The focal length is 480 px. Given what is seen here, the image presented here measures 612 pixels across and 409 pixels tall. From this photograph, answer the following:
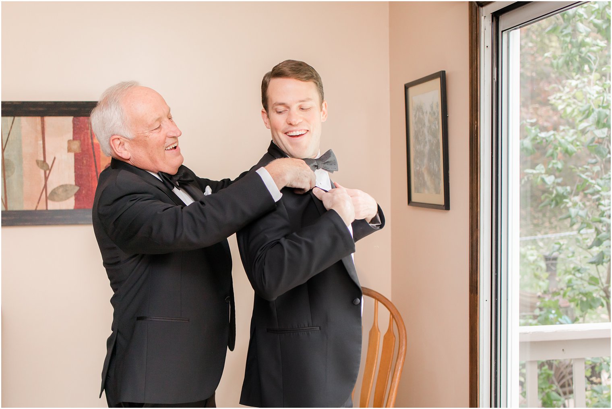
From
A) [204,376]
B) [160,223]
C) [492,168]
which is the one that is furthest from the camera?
[492,168]

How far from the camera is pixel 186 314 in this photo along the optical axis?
61.9 inches

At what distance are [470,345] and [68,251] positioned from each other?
2.15 metres

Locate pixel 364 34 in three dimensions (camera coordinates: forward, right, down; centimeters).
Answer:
(287, 35, -101)

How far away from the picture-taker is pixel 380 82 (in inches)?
114

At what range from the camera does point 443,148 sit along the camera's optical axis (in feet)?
7.30

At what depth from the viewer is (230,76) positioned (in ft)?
9.03

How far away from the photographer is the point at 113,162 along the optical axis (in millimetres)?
1654

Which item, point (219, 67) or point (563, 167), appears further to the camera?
point (219, 67)

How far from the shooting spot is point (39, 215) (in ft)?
8.63

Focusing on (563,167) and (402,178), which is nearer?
(563,167)

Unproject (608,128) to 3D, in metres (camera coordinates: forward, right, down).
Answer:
(1.52, 0.96, -0.24)

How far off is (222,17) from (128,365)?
198 centimetres

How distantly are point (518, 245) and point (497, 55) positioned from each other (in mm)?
763

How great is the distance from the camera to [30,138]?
261cm

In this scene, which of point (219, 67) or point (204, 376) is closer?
point (204, 376)

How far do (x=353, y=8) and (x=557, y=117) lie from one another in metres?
1.55

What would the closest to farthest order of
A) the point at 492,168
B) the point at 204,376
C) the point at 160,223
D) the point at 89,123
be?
the point at 160,223
the point at 204,376
the point at 492,168
the point at 89,123

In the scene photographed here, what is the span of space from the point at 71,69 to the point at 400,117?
1.85m

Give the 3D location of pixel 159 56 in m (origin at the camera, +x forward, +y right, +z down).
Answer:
(2.69, -0.82, -0.83)

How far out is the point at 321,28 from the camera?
282 centimetres

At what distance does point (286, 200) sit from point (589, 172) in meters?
1.03

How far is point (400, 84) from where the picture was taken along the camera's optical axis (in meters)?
2.74
